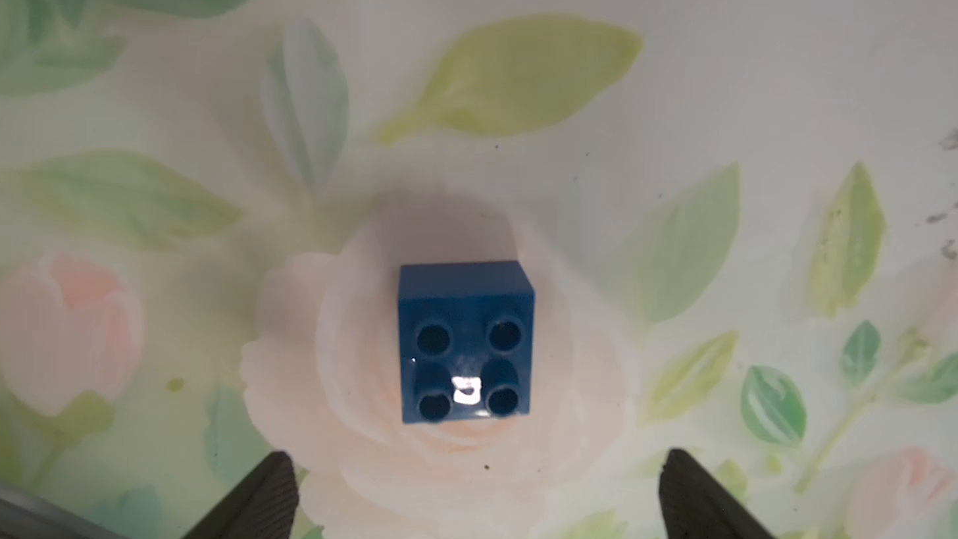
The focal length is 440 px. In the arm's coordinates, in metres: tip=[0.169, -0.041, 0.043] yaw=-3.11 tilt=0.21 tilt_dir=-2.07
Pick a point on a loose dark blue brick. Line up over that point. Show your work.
Loose dark blue brick: at (464, 345)
Where the gripper would land: (475, 422)
Error right in the picture ≈ -0.002 m
Error up in the picture ≈ 0.020 m
Picture right, in the arm's axes = (cos(yaw), sin(yaw)) = (cos(-3.11), sin(-3.11)) = (-1.000, -0.032)
Picture up, in the arm's axes = (-sin(yaw), cos(yaw)) = (0.032, -1.000)
Move = error right · picture right + error up · picture up = -0.002 · (-1.000, -0.032) + 0.020 · (0.032, -1.000) = (0.003, -0.020) m
Target = tip + move = (0.169, -0.041) + (0.003, -0.020) = (0.172, -0.061) m
Length of the move = √(0.003² + (-0.020)²) = 0.02022 m
Lined up before moving (within 0.02 m)? 0.02022 ≥ 0.02, so no
